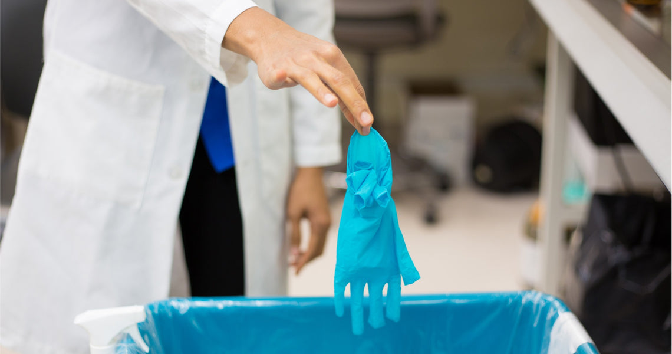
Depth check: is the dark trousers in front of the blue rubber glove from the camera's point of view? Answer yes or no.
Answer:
No.
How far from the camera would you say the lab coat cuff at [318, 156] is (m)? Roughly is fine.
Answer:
1.6 metres.
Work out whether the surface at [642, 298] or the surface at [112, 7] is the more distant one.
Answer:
The surface at [642, 298].
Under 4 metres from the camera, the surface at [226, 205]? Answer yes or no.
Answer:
Yes.
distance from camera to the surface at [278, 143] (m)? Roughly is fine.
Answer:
1.5 metres.
